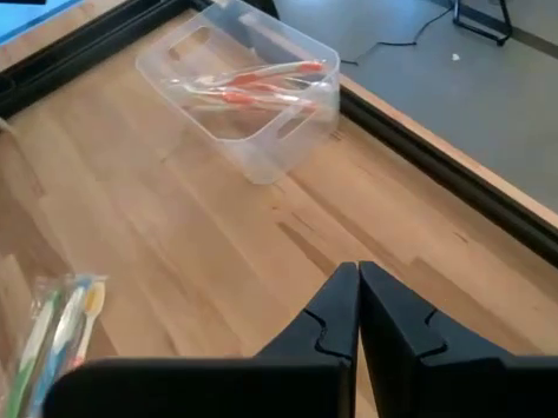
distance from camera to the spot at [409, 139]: 371 mm
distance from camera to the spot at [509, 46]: 1551 mm
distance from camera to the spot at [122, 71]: 564 mm
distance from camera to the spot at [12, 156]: 521 mm
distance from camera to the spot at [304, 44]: 392 mm
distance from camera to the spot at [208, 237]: 386 mm
